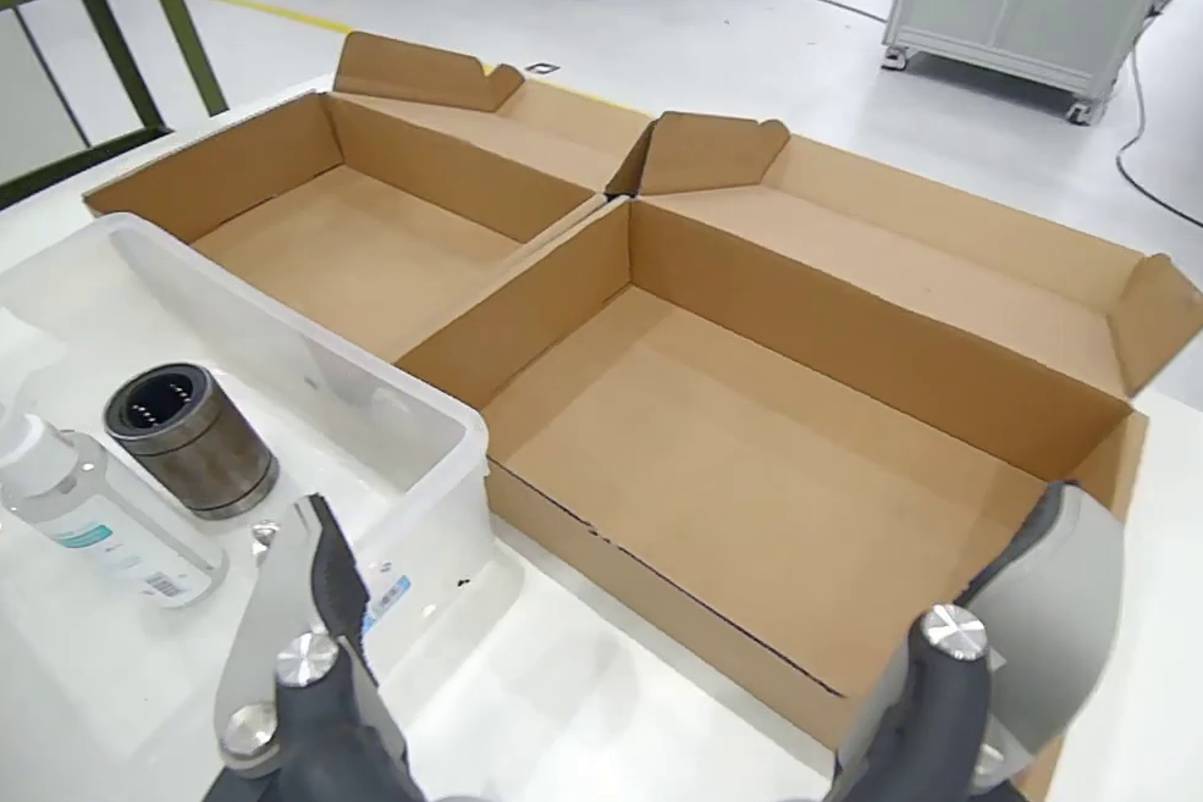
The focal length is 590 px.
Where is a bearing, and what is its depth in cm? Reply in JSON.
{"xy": [189, 437], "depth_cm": 27.6}
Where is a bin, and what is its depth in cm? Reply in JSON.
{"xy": [261, 326], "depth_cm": 29.4}
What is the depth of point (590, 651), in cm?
27.5
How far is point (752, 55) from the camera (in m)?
2.556
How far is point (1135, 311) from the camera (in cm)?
37.4
